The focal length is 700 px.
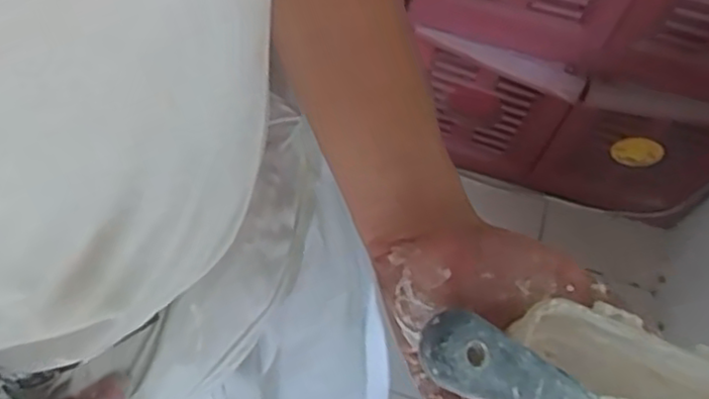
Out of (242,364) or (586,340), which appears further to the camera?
(242,364)

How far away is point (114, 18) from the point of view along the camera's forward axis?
20.1 centimetres

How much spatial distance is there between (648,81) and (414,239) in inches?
39.93

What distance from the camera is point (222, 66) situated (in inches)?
10.37

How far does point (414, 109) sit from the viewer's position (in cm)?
37.2

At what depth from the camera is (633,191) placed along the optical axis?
152.9 cm

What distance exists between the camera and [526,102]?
53.38 inches

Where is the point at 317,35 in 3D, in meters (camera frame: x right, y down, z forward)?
(-0.020, -0.082, 0.352)

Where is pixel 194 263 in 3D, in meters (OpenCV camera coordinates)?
(-0.077, 0.031, 0.325)

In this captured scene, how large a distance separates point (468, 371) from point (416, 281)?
0.255ft

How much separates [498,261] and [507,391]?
7.9 centimetres

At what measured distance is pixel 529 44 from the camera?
1.25 meters

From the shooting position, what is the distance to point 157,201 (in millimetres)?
271

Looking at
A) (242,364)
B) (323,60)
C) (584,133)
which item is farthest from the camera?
(584,133)

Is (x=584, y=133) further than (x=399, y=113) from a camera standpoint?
Yes

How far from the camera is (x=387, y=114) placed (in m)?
0.37

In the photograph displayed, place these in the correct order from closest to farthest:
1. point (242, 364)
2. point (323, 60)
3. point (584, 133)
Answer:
point (323, 60), point (242, 364), point (584, 133)

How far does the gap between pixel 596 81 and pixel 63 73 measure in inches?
46.30

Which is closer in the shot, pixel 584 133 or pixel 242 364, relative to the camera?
pixel 242 364

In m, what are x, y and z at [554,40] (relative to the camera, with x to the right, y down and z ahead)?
(0.335, -0.268, 1.233)

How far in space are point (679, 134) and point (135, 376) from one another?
1.23 metres

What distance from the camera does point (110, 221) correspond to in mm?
255

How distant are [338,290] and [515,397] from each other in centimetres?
26.4
